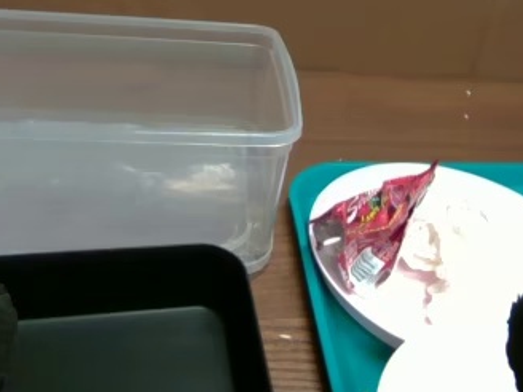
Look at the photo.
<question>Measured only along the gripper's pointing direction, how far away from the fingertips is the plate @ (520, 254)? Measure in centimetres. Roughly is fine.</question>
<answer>Estimated 22 cm.</answer>
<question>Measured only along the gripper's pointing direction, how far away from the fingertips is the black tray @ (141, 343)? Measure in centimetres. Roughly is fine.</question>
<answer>Estimated 13 cm.</answer>
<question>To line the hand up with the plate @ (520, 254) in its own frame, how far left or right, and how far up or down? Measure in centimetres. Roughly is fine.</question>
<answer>Move the gripper 18 cm to the right and 16 cm down.</answer>
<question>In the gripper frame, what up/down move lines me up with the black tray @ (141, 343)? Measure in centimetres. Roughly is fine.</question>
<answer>It's 15 cm down in the gripper's frame.</answer>
